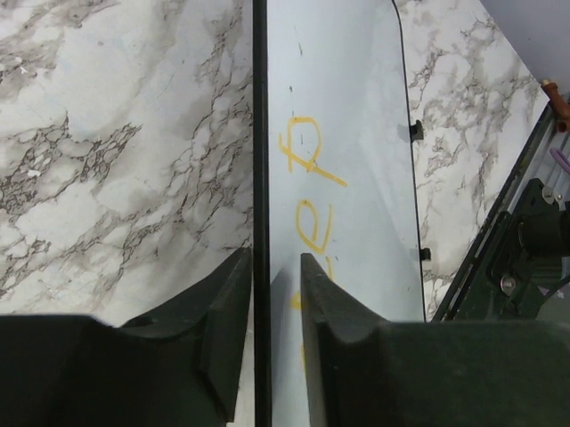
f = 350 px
The distance from the camera to the spot at pixel <351, 305> comes out to 89 mm.
Measured from the camera, the closer of the spot at pixel <374, 298> and the spot at pixel <491, 50> is the spot at pixel <374, 298>.
The distance between the lens and the spot at pixel <49, 63> is 290 mm.
